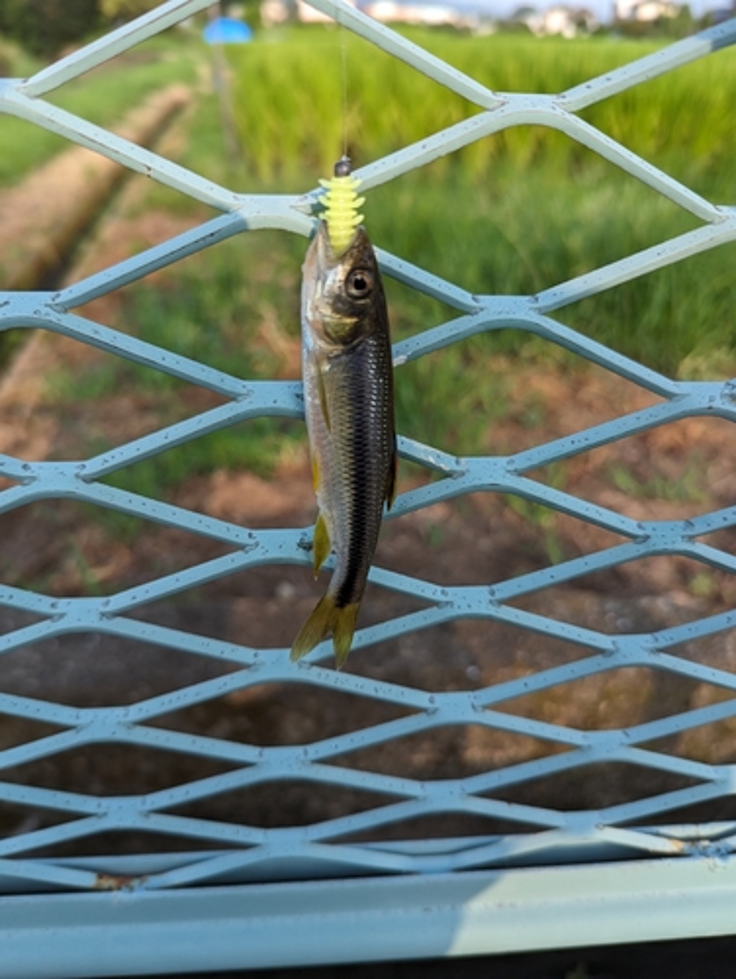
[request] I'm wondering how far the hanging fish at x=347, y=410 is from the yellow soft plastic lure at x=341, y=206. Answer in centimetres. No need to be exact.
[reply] 4 cm
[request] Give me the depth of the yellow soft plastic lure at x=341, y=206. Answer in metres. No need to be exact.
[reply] 0.18 m
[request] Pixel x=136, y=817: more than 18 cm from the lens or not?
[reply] yes
